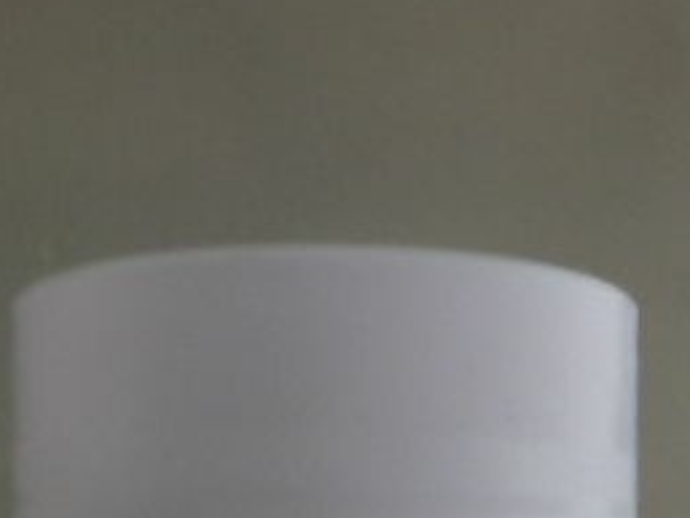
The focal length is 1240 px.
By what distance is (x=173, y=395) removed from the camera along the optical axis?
109 millimetres

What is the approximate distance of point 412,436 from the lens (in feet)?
0.354

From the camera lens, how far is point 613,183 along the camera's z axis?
545 millimetres

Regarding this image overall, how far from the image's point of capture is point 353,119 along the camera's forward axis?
0.456 meters

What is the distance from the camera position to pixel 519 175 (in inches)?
20.05

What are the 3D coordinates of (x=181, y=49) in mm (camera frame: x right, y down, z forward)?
(-54, -70, 408)

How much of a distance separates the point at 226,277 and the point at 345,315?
0.011 m

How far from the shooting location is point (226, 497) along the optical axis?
0.351 feet

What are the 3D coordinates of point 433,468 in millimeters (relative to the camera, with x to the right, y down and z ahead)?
(7, 18, 109)

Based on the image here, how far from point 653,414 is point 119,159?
0.282 meters

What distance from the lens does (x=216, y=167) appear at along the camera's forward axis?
418mm

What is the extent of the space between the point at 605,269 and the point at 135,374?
1.478 feet

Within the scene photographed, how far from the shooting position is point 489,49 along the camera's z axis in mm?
498

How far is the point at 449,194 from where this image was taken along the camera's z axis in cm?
48.6

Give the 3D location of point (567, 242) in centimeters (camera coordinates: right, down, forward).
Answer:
(9.1, -0.7, 52.8)

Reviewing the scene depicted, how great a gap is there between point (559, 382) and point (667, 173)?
1.536ft
